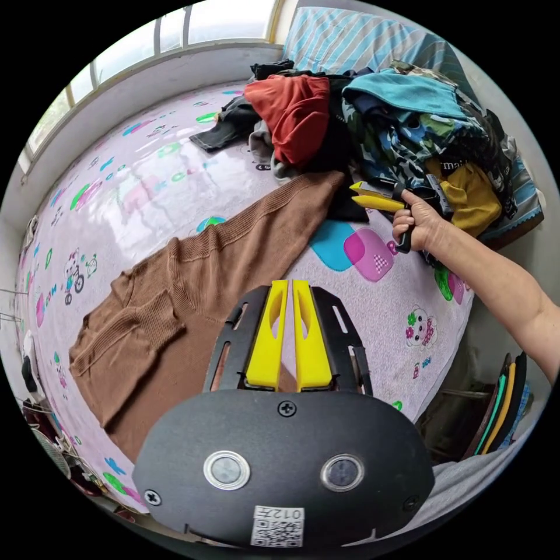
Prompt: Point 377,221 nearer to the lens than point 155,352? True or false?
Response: false

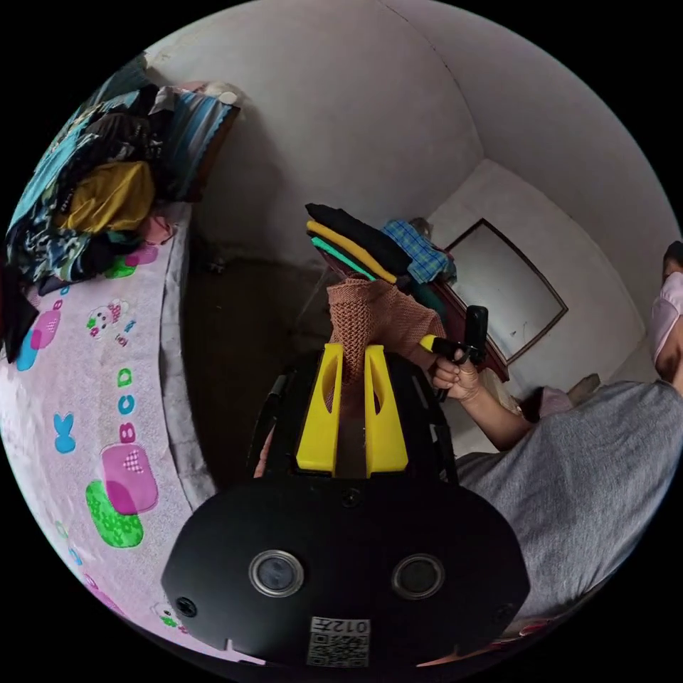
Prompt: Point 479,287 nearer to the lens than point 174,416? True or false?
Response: false

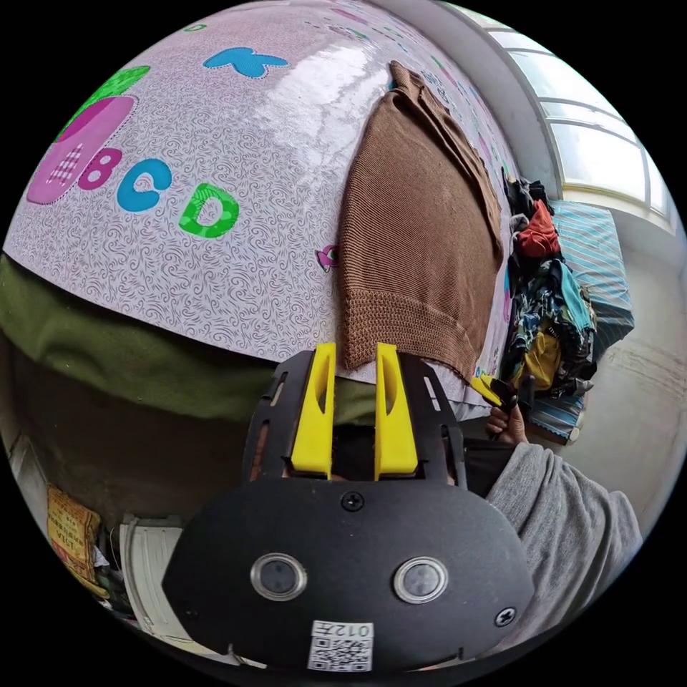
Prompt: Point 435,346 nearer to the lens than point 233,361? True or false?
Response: false

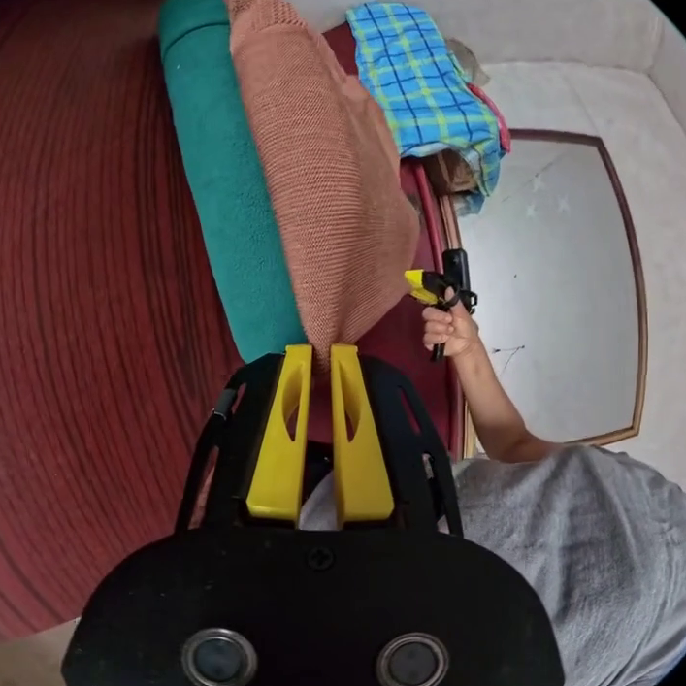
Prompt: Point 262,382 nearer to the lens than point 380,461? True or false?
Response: false

